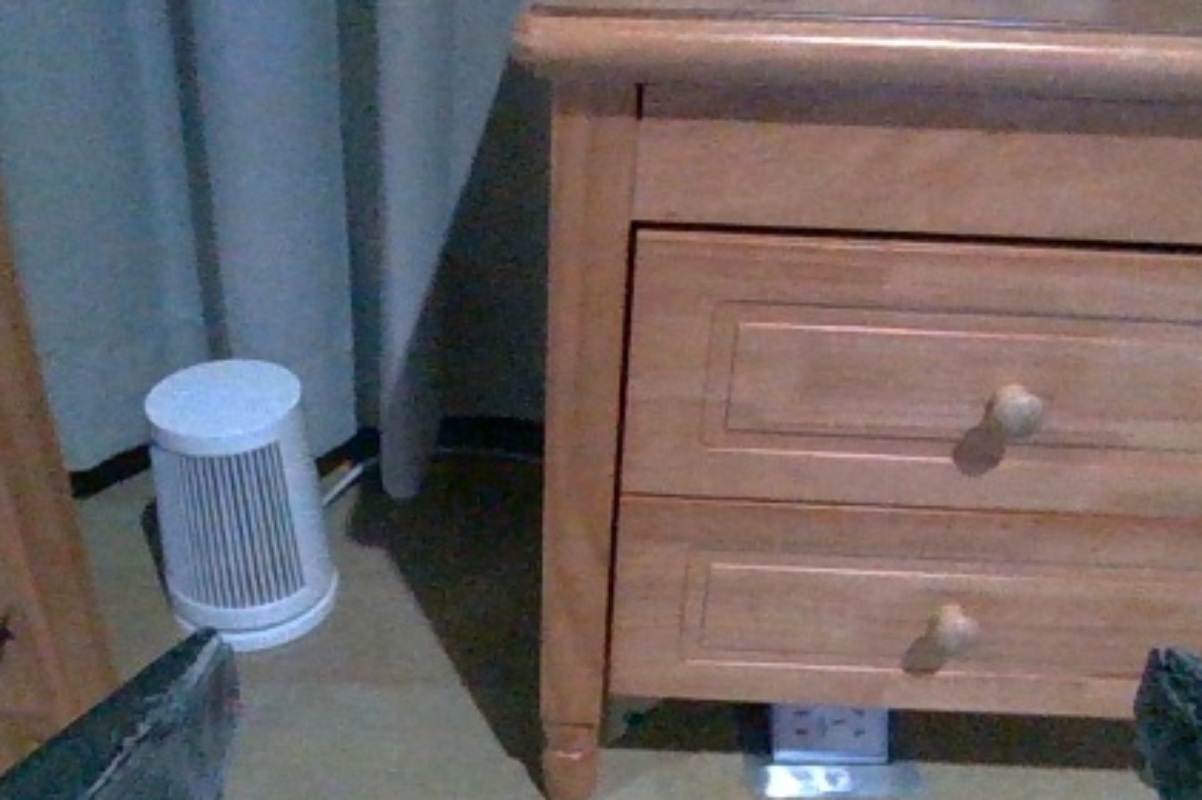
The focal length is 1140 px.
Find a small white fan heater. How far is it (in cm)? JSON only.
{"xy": [238, 495], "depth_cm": 82.5}
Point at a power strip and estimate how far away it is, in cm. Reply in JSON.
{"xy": [829, 741], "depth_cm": 76.6}
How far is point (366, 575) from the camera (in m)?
0.929
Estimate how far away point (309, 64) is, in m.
0.817
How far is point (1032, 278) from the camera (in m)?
0.526
